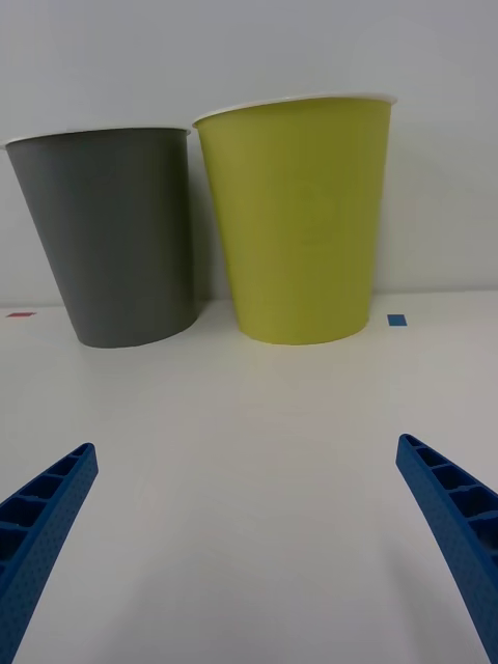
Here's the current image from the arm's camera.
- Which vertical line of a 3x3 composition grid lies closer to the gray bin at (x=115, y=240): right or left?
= left
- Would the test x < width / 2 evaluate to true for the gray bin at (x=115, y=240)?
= yes
